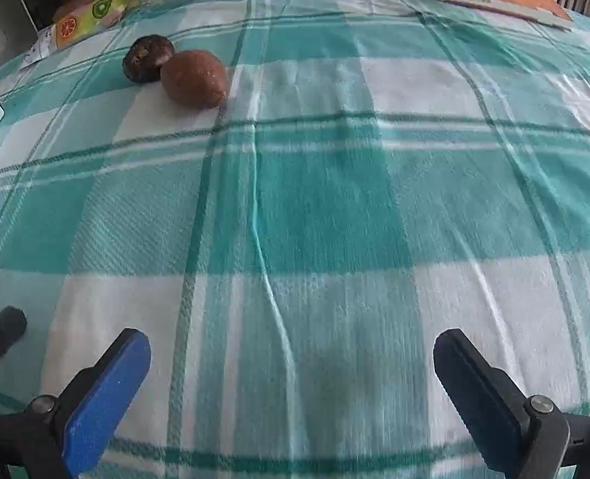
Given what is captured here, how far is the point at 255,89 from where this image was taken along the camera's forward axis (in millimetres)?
213

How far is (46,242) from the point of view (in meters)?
0.164

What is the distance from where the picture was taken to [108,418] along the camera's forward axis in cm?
7.3

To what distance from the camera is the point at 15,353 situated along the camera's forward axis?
12.9cm

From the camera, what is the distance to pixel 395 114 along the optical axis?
0.617 feet

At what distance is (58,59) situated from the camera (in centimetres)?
32.4

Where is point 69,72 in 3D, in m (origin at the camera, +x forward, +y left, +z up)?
(0.291, 0.260, 0.193)

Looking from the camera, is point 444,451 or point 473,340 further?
point 473,340

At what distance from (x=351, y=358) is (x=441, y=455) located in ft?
0.174

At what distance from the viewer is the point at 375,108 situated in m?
0.191

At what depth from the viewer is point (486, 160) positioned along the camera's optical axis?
0.165 meters

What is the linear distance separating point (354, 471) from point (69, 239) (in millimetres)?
183

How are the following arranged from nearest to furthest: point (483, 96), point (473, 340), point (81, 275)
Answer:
point (473, 340)
point (81, 275)
point (483, 96)

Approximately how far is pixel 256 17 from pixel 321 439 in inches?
13.70

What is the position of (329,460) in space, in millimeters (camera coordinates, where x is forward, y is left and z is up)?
(101, -12, -79)

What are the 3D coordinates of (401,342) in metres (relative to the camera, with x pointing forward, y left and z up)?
(0.122, -0.041, -0.040)

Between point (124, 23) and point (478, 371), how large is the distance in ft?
1.668

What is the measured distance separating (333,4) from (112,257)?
321 millimetres

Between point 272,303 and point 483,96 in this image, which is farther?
point 483,96

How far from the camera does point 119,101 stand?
0.231m

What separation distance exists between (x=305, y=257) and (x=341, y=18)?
25.4cm

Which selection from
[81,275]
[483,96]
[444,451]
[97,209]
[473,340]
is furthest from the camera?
[483,96]

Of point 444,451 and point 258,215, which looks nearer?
point 444,451
